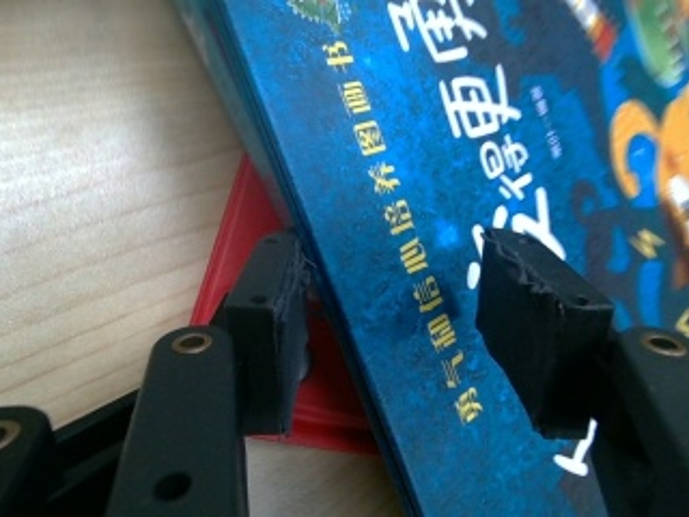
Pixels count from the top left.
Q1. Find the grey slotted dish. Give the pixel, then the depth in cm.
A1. There isn't a grey slotted dish in this view.

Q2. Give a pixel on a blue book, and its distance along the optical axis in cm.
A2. (496, 141), 13.3 cm

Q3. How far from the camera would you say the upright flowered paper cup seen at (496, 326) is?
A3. I'd need a view that shows the upright flowered paper cup, and this one doesn't.

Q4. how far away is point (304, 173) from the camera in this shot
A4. The z-distance from the camera to point (304, 173) is 9.4 cm.

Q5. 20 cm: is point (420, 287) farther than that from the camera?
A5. no

